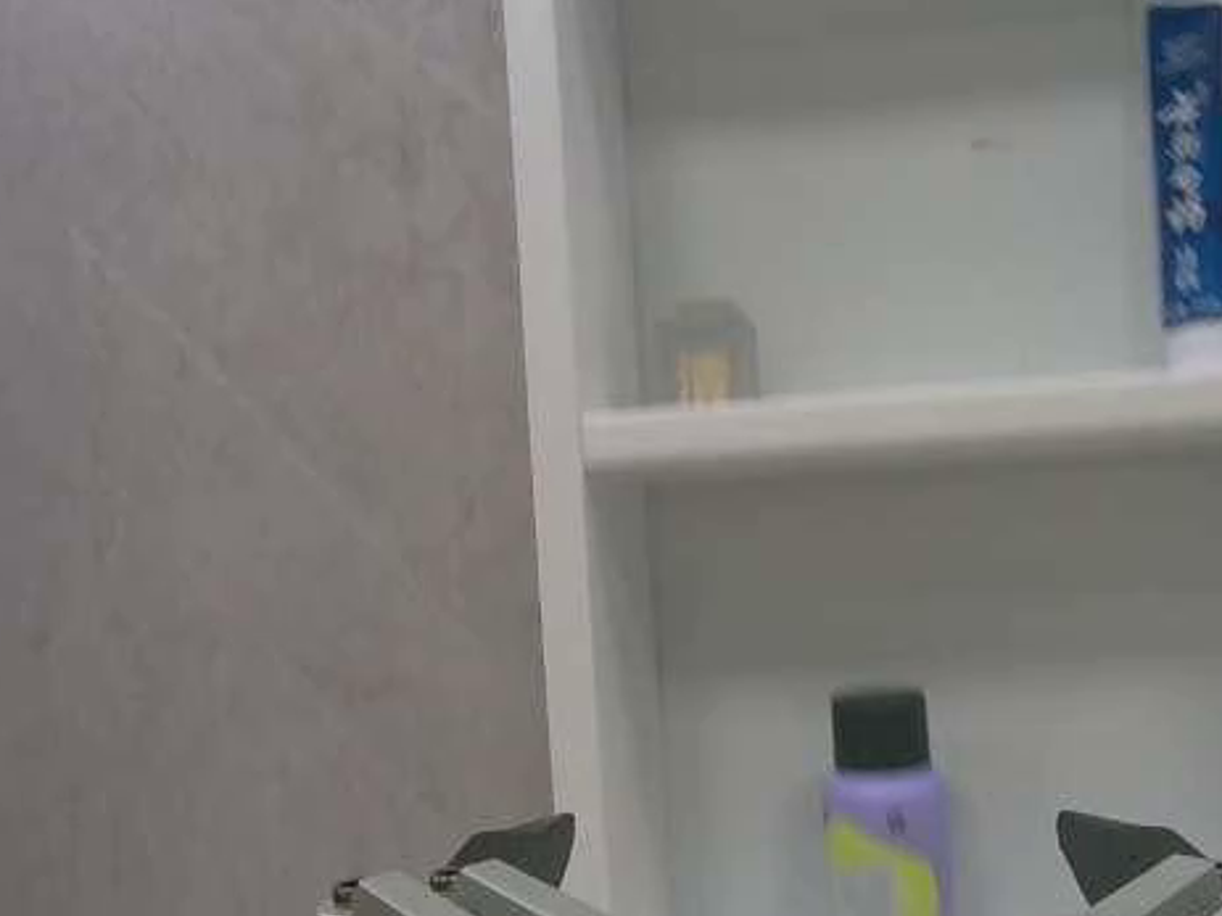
- From this photo, how wide is the black cap?
- I'd say 3.2 cm.
- In three-dimensional space, how far apart are the small purple bottle at [885, 798] and the black cap at [880, 727]?
- My estimate is 2.4 cm.
